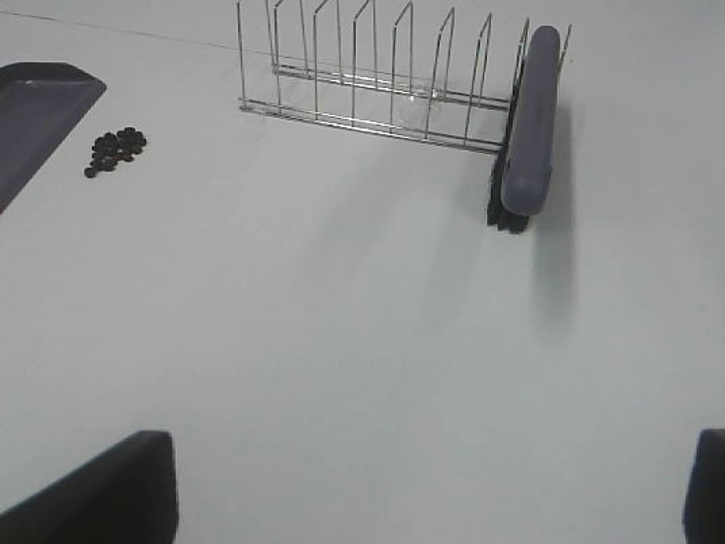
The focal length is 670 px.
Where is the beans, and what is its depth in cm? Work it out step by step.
Location: (117, 149)
Endpoints: (89, 163), (143, 134)
Size in pixels = sqrt((143 - 89)^2 + (163 - 134)^2) = 61 px
Physical size: about 5.4 cm
Depth = focal length * physical size / size in pixels = 670 * 5.4 / 61 = 59.3 cm
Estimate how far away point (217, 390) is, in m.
0.431
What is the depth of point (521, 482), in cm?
40.3
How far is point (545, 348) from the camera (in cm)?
47.8
